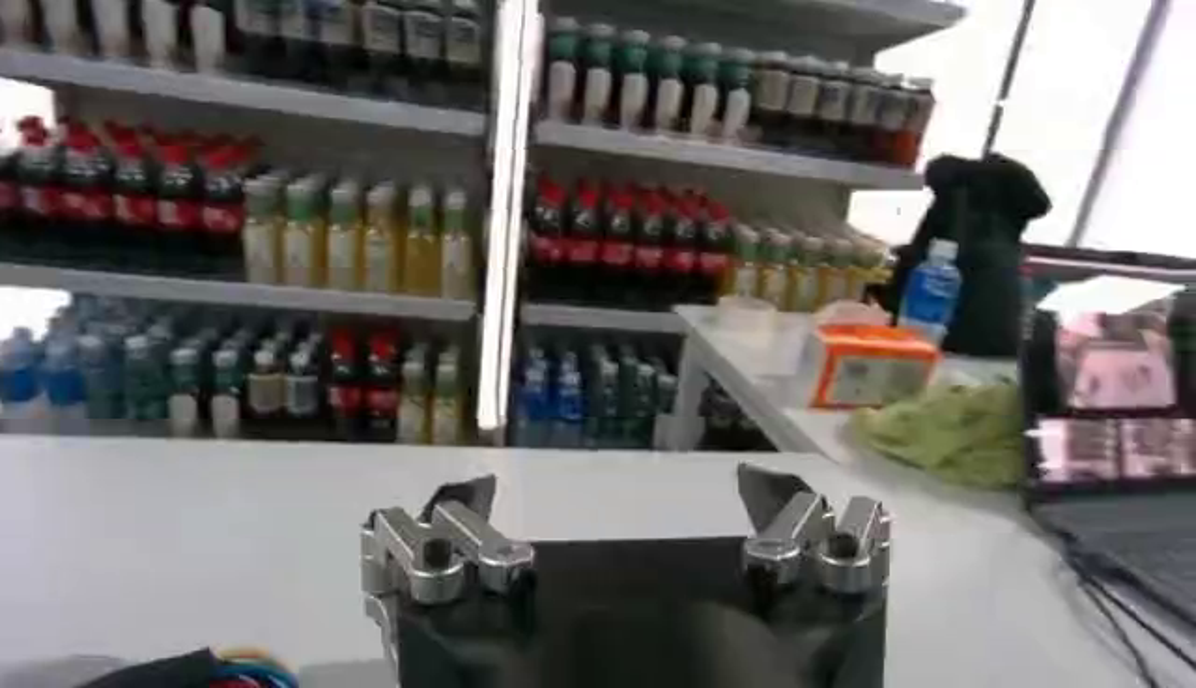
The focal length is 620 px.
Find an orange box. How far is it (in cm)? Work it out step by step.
Position in the image: (866, 367)
Endpoints: (798, 366), (933, 366)
Apparent size = 933 − 798 = 135 px
True size ≈ 16.1 cm
Depth = focal length × true size / apparent size = 620 × 16.1 / 135 = 73.9 cm
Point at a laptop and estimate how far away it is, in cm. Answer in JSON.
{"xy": [1110, 333], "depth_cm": 59.8}
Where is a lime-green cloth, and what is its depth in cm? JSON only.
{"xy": [948, 430], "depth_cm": 63.0}
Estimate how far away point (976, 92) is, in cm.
184.1
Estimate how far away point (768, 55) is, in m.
1.267
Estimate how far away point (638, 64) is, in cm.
121.5
